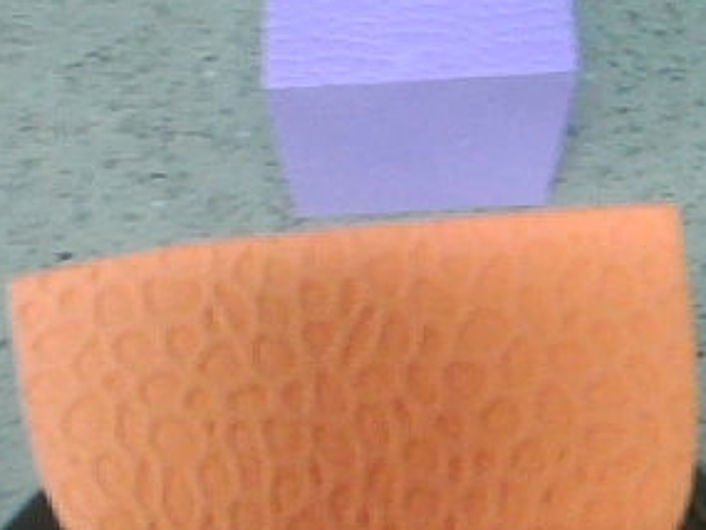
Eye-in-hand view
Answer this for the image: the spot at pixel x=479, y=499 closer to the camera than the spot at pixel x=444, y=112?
Yes.
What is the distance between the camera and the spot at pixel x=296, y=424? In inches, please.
Around 4.0 inches.
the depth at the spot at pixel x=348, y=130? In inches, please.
Around 9.8 inches.
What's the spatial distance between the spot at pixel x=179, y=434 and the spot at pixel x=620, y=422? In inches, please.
Around 1.5 inches.
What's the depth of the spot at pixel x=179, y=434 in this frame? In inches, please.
Around 4.0 inches.
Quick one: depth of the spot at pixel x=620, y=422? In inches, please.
Around 4.0 inches.
